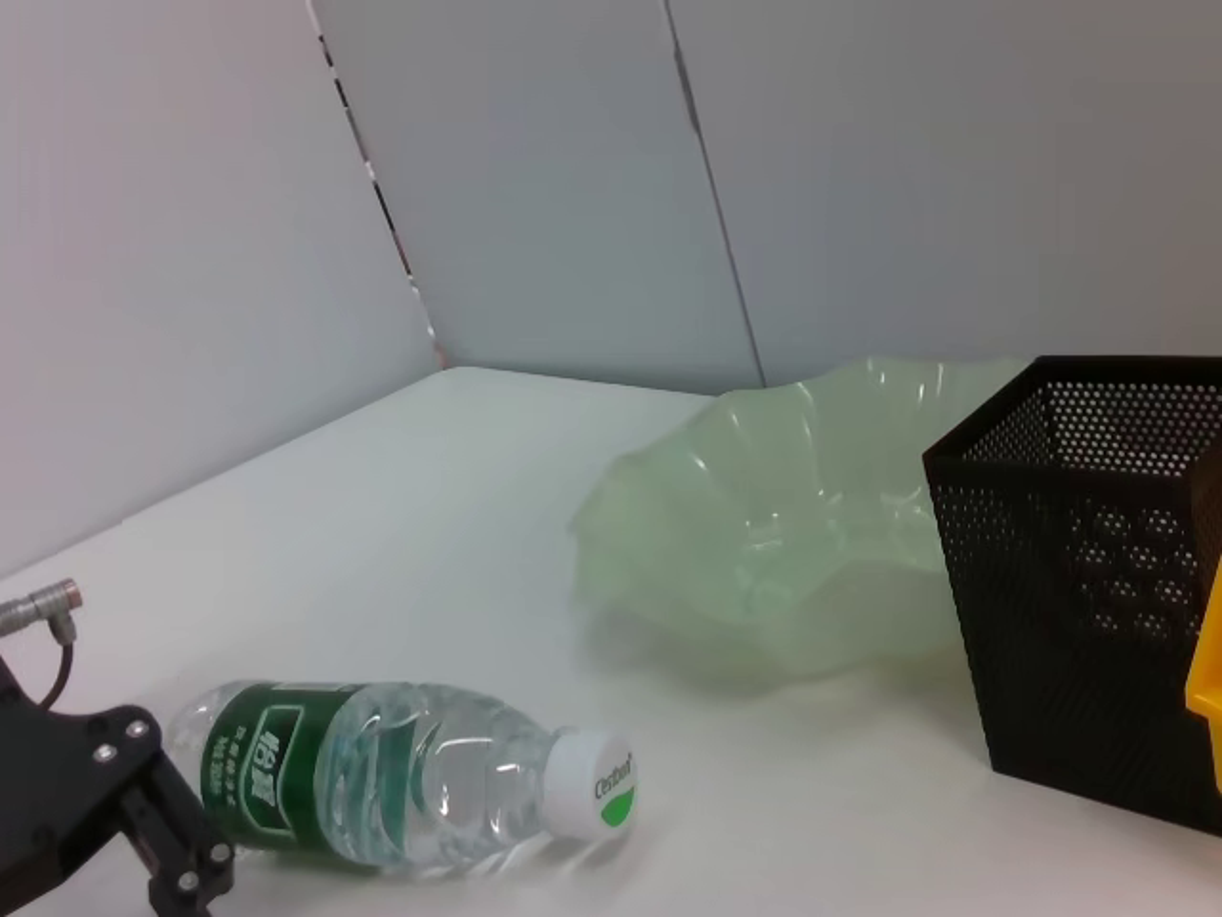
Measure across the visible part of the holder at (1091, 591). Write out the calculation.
Physical size ~ 12.9 cm
Opposite edges: (1072, 356), (1072, 793)
Size in pixels = 793 - 356 = 437 px
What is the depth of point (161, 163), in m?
0.867
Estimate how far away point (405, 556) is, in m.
0.654
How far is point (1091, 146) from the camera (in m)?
0.497
